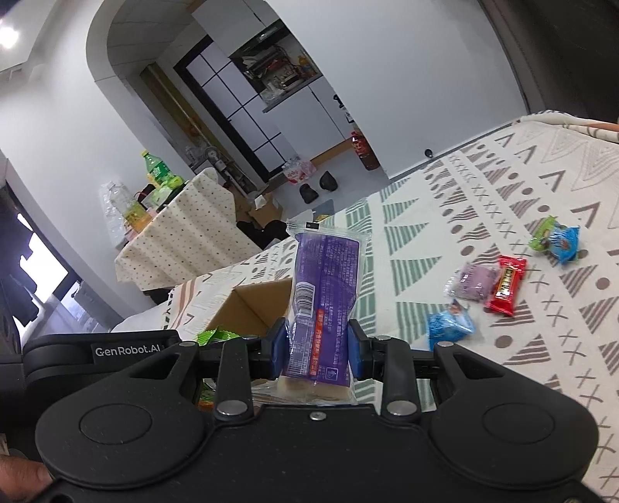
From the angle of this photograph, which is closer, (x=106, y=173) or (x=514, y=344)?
(x=514, y=344)

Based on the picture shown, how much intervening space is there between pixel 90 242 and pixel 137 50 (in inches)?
84.59

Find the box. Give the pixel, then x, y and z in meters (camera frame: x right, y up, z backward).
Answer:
(247, 309), at (-0.110, -0.087, -0.438)

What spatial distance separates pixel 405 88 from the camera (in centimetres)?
121.0

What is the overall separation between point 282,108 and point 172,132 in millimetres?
1400

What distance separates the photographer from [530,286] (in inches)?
9.47

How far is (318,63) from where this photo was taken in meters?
1.19

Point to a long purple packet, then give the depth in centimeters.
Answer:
(323,294), 14.3 centimeters

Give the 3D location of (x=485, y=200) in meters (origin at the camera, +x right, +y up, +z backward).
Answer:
(0.248, 0.079, -0.371)

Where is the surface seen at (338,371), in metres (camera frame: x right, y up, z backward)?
(0.009, -0.053, -0.123)

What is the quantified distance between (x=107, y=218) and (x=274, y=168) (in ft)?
7.18

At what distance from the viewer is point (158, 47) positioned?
2.25 metres

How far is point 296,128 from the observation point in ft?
8.44

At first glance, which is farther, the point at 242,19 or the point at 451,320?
the point at 242,19

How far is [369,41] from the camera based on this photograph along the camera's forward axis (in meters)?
1.08

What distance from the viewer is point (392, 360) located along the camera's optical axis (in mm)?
81

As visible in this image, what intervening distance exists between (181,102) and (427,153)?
9.644ft

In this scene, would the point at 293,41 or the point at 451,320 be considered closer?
the point at 451,320

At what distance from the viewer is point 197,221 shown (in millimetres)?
977
